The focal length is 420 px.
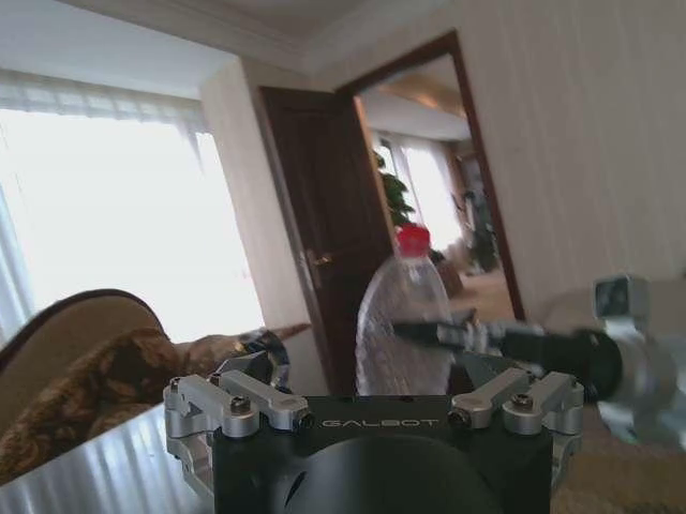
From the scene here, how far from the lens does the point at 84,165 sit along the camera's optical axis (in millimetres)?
2513

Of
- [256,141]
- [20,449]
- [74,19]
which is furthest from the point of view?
[256,141]

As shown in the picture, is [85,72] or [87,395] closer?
[87,395]

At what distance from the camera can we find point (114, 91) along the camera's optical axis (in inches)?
108.47

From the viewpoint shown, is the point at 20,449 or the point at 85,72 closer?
the point at 20,449

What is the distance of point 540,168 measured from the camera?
2324 mm

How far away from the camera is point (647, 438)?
14.12 inches

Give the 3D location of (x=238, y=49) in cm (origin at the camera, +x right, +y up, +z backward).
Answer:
(-63.2, 124.4, -247.8)

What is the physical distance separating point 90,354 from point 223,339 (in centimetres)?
49.6

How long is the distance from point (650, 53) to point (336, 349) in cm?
218.0

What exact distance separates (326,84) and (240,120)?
29.31 inches

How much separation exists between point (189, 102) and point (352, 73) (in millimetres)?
1315

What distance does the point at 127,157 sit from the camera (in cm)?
274.1

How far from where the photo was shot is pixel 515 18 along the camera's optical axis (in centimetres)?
223.3

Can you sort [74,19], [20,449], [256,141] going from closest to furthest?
1. [20,449]
2. [74,19]
3. [256,141]

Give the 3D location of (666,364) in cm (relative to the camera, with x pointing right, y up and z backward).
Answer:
(26.9, -8.8, -35.2)

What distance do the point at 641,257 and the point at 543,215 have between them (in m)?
0.514

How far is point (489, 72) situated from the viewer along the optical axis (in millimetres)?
2360

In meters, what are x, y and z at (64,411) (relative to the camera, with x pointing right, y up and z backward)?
(-0.976, -0.526, -1.452)

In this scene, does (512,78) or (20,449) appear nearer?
(20,449)

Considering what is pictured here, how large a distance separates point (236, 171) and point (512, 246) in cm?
175.6

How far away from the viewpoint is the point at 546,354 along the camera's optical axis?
13.91 inches

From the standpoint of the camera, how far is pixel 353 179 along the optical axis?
2.854m
